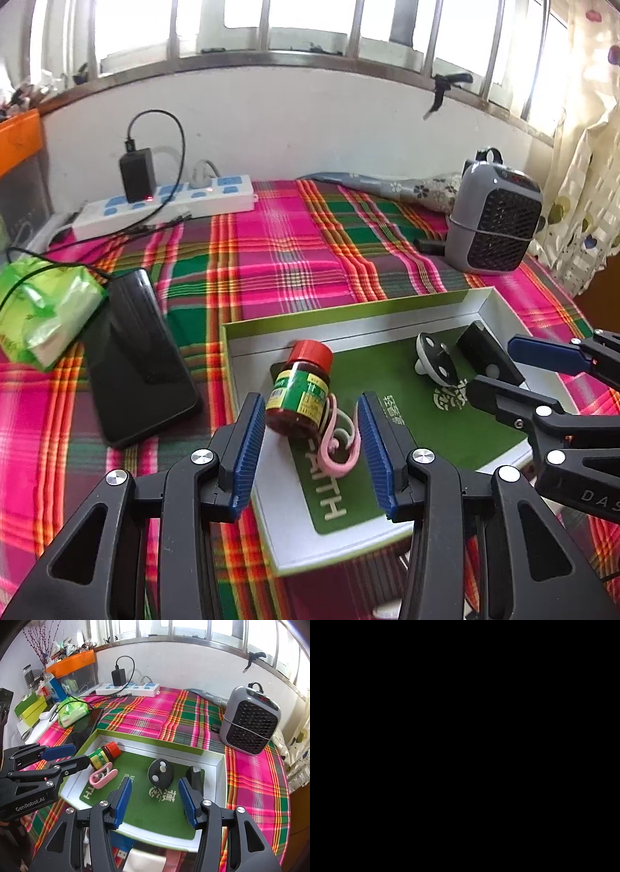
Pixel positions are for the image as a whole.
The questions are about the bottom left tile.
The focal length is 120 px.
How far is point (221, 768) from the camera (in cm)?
16.4
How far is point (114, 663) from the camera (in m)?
0.43
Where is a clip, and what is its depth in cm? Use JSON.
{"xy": [102, 777], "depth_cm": 16.9}
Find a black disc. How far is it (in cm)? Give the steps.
Location: (160, 776)
Edge pixels: (155, 786), (167, 760)
Size in pixels = sqrt((167 - 155)**2 + (786 - 760)**2) = 29 px
Actual size ~ 4.3 cm
Distance from the camera = focal length * actual size / size in pixels = 120 * 4.3 / 29 = 17.8 cm
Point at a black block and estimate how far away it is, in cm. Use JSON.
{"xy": [195, 778], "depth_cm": 15.1}
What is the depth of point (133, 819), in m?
0.14
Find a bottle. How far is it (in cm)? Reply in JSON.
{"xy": [104, 754], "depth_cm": 17.9}
